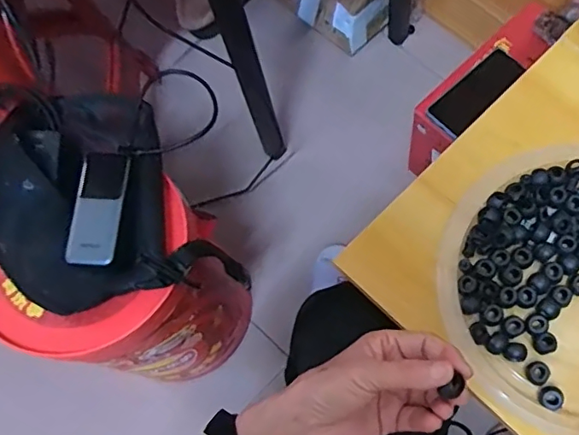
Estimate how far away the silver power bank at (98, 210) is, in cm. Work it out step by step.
Endpoints: (109, 153), (87, 265)
True span ≈ 12.3 cm
Span in pixels = √((109 − 87)² + (265 − 153)²) = 114 px
Focal length ≈ 540 px
Depth = focal length × true span ÷ span in pixels = 540 × 12.3 ÷ 114 = 58.3 cm
